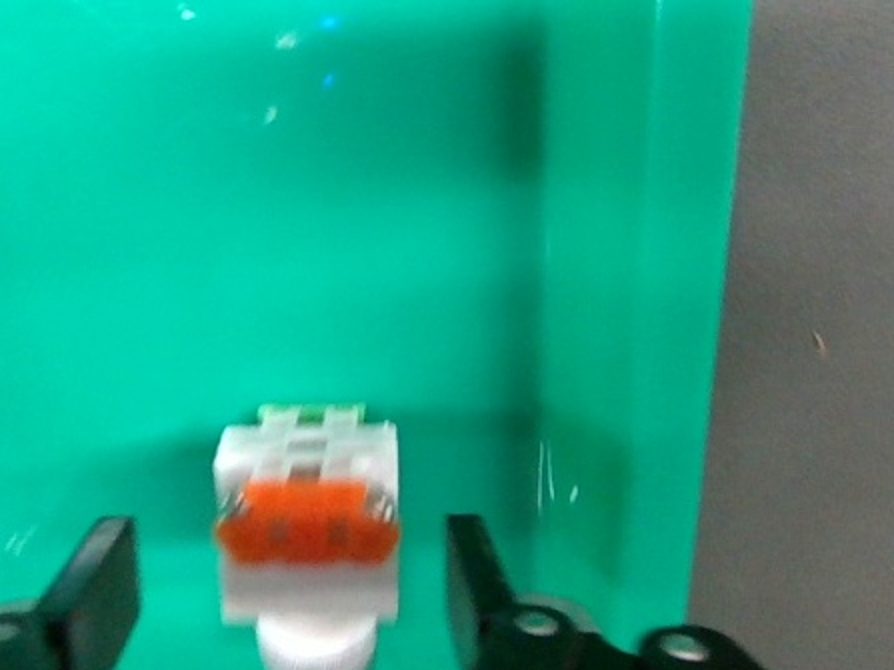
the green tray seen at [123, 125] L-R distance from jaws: left 0.032 m
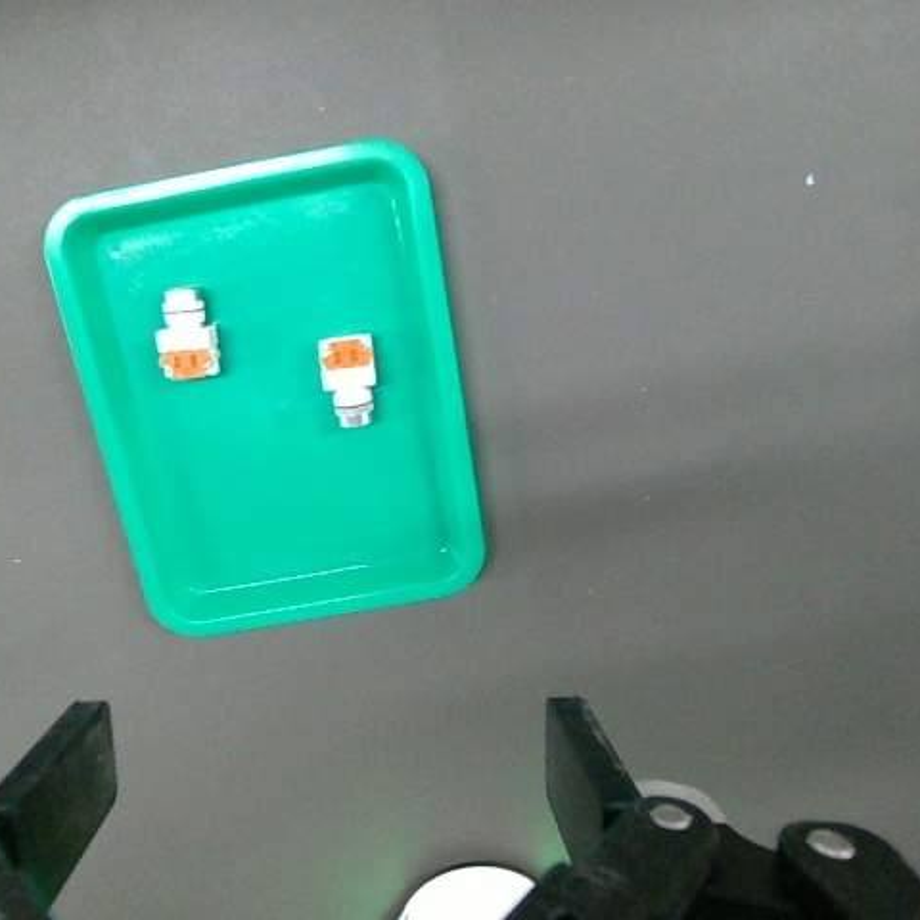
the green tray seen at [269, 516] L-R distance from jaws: left 0.077 m
